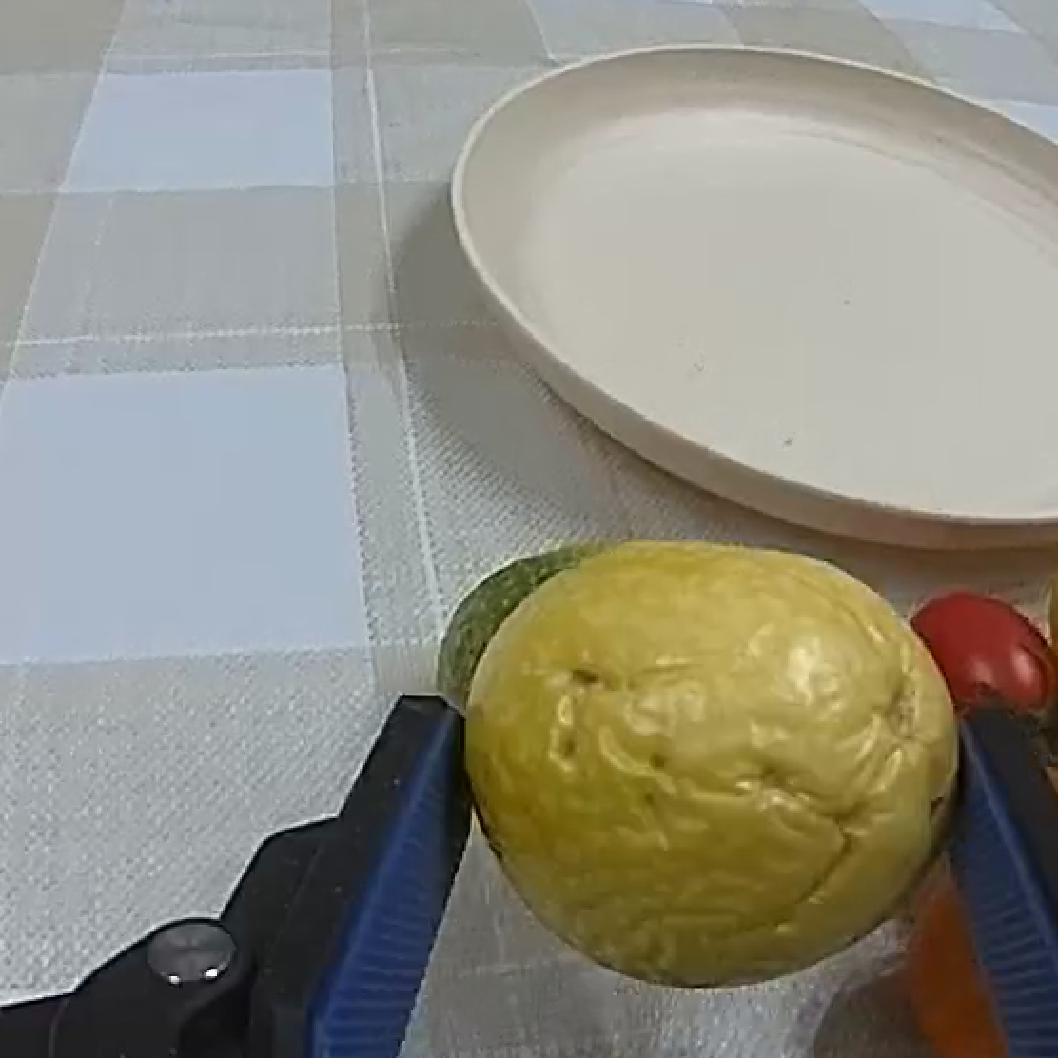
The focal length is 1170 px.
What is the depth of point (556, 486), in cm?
23.0
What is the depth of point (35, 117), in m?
0.296
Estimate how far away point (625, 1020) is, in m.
0.151
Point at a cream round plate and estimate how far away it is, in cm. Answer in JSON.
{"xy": [832, 290], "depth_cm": 29.5}
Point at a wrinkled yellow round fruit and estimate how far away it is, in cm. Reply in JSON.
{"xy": [706, 737], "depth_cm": 10.0}
